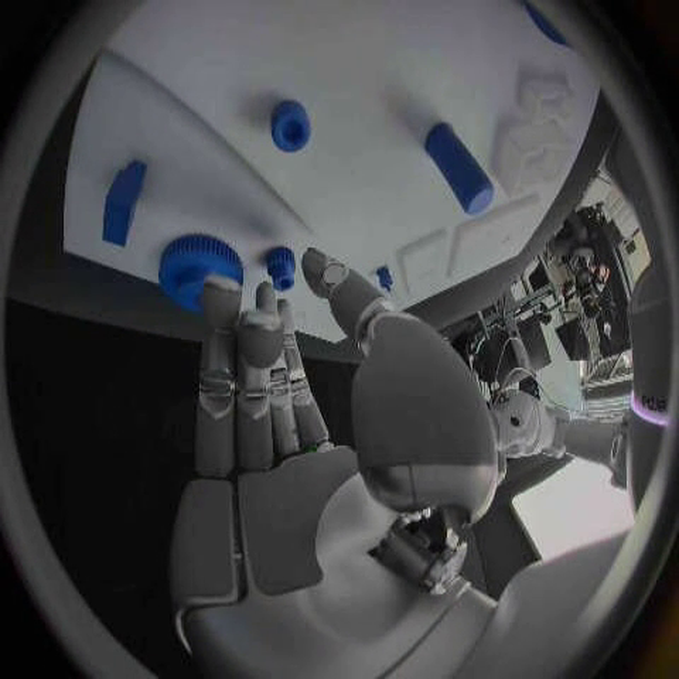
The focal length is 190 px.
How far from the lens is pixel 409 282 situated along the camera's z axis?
21.8 centimetres

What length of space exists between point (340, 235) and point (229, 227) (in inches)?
2.96

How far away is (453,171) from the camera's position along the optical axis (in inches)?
2.39

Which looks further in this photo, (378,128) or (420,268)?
(420,268)

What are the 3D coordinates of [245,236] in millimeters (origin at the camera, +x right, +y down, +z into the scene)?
(-58, -53, 110)

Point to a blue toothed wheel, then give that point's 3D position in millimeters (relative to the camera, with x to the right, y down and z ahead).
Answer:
(197, 265), at (-85, -37, 97)

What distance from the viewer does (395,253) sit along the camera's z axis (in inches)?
6.84

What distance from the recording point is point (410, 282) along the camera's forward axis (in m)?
0.220

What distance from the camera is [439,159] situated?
0.214 feet

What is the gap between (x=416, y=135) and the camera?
0.221 feet

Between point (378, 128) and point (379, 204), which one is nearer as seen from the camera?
point (378, 128)

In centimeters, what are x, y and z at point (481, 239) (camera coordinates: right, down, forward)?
(17.2, -9.2, 17.0)

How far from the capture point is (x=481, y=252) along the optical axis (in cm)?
19.8

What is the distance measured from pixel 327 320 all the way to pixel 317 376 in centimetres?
81.3

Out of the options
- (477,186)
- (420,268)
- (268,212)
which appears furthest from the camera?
(420,268)

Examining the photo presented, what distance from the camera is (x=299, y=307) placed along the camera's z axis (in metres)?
0.214

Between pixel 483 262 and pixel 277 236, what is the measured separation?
28.8 cm
